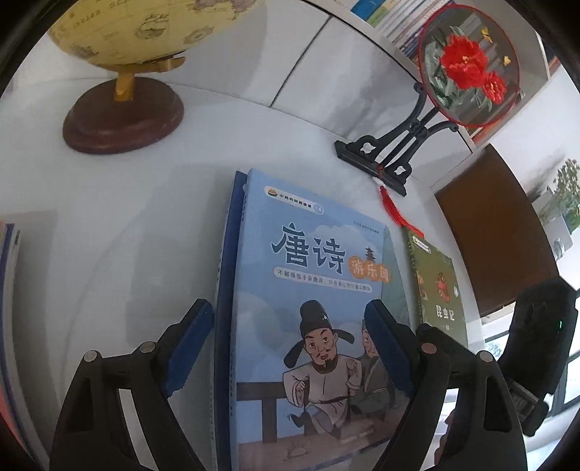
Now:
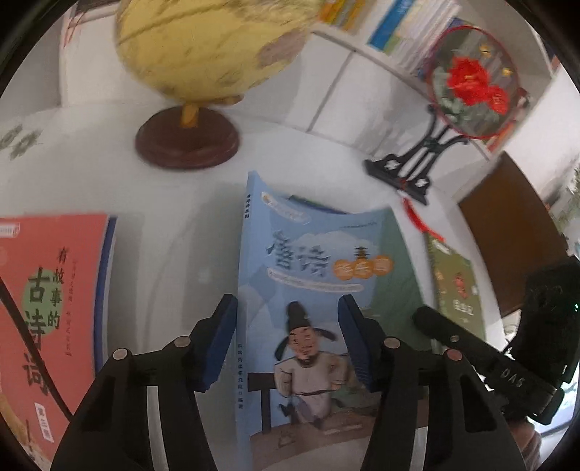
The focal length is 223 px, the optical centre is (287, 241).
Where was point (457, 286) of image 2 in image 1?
[439, 288]
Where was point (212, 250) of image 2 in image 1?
[127, 258]
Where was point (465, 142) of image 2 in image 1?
[454, 128]
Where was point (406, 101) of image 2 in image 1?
[388, 79]
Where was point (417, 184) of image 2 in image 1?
[396, 171]
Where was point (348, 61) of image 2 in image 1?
[324, 27]
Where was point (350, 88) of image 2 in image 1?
[324, 58]
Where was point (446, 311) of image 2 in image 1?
[428, 319]
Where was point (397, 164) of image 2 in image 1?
[373, 148]
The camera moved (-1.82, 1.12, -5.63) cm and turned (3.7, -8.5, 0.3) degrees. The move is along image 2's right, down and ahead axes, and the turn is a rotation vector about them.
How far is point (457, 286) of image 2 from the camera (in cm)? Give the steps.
Same point in image 1: (439, 288)
Lens distortion: too large to triangulate
Depth ≈ 28.6 cm
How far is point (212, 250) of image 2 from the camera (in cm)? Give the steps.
Same point in image 1: (127, 258)
Lens distortion: too large to triangulate
Depth ≈ 18.0 cm
